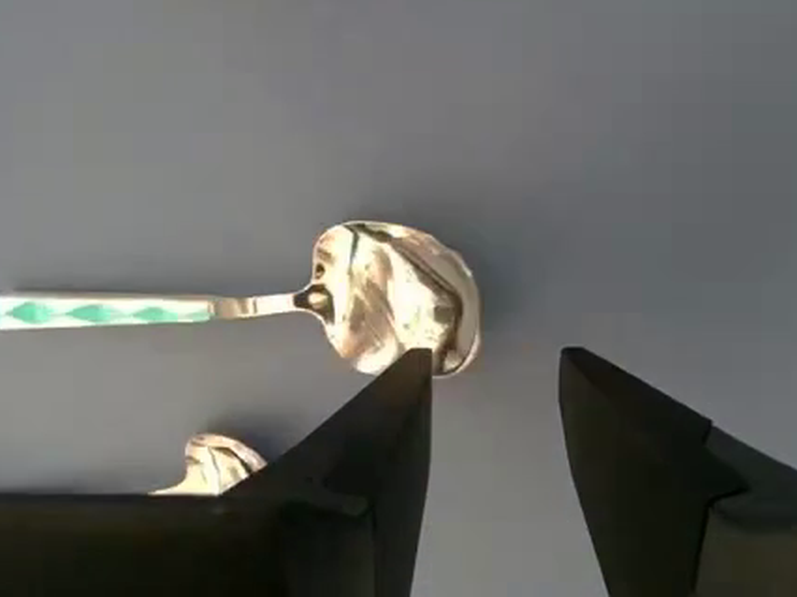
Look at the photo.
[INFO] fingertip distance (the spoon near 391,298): 33 mm
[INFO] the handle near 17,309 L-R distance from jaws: 147 mm to the left
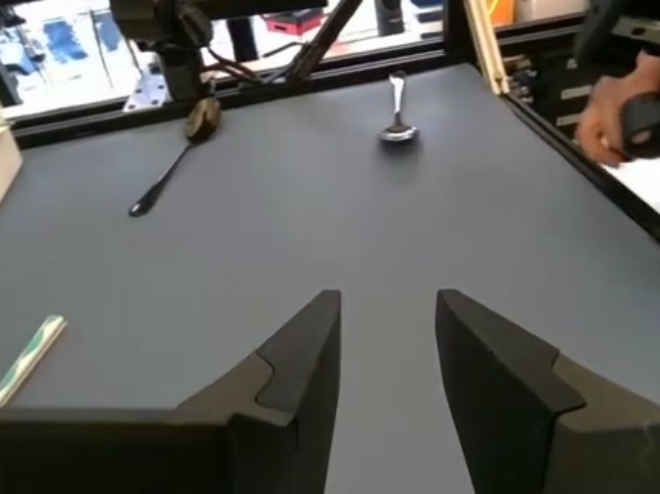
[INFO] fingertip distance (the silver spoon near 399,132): 424 mm
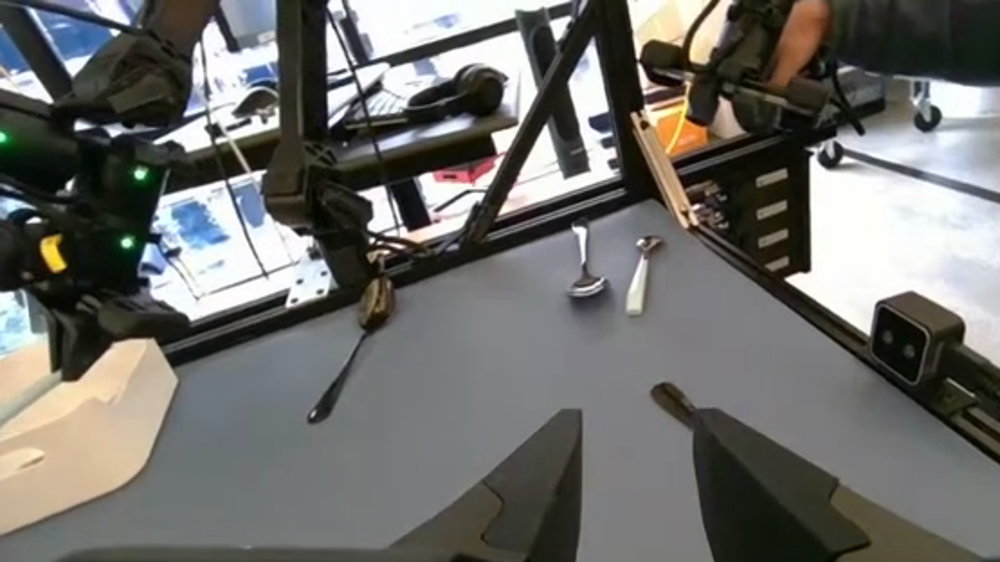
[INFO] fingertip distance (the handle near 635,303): 423 mm
